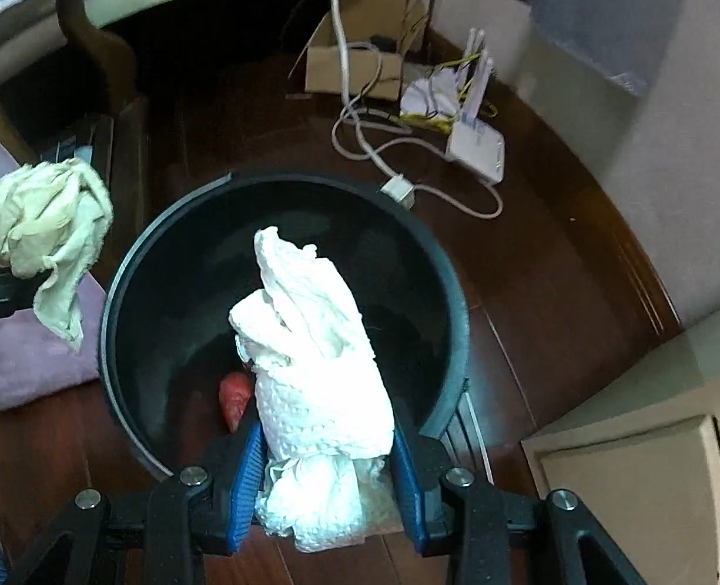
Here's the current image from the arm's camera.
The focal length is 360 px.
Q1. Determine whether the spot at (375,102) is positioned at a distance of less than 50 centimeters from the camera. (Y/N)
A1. N

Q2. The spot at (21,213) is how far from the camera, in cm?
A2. I'd estimate 6.8 centimeters.

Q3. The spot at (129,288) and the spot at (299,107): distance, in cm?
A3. About 60.5 centimeters.

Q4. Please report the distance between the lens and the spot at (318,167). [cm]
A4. Maybe 59.9 centimeters.

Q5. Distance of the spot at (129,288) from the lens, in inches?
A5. That's 8.5 inches.

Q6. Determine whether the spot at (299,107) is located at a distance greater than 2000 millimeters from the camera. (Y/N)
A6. N

